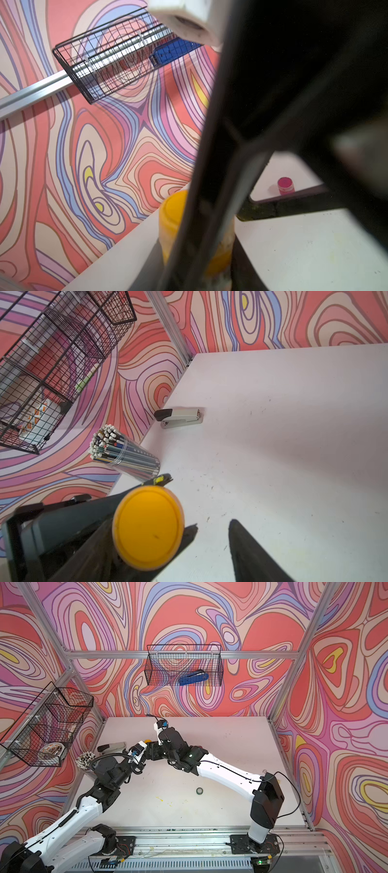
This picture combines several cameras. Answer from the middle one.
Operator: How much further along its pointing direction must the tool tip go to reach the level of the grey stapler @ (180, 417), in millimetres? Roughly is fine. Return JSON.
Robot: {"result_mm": 397}
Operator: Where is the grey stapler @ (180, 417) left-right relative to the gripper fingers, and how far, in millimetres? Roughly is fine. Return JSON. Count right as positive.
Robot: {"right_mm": 20}
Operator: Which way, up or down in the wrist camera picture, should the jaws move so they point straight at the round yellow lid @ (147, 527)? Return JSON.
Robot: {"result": "up"}
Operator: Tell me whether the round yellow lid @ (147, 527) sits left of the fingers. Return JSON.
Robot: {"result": true}
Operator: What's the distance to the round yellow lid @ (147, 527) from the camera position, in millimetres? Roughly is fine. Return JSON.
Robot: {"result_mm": 74}
